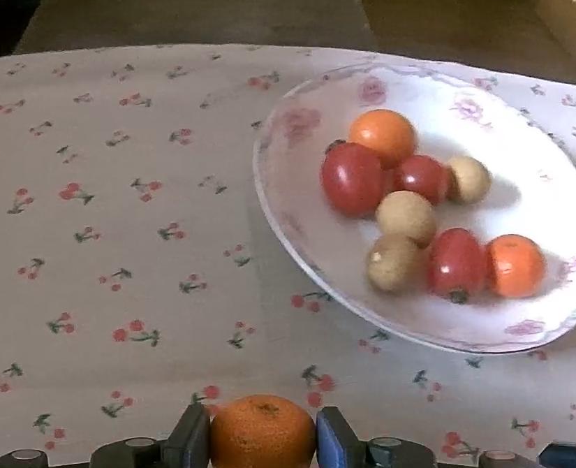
<question>Is the cherry-print cloth at pixel (3,246) more than 33 centimetres from where the picture was taken? Yes or no?</question>
<answer>No</answer>
<question>Of the mandarin at pixel (263,443) and the surface at (219,381), which has the smaller depth?</question>
<answer>mandarin at pixel (263,443)</answer>
<question>Next: the surface at (277,116) or the surface at (271,51), which is closer to the camera?</question>
<answer>surface at (277,116)</answer>
<question>does the surface at (3,357) sit closer to the lens than the surface at (133,202) does
Yes or no?</question>
<answer>Yes</answer>
<question>Estimate the distance between the camera and the surface at (524,244). [centimeters] Round it.</question>
<answer>23</answer>
<question>How far apart are the surface at (524,244) and the surface at (215,391) in real space, point to point? [centimeters] Round it.</question>
<answer>16</answer>
